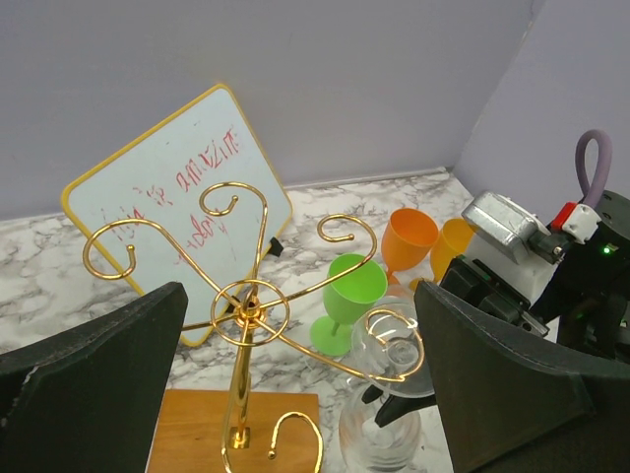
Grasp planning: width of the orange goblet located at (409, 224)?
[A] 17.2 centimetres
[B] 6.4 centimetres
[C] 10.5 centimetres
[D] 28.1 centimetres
C
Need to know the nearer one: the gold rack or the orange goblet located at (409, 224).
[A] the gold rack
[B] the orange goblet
A
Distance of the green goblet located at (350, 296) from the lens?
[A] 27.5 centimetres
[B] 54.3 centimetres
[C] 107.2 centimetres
B
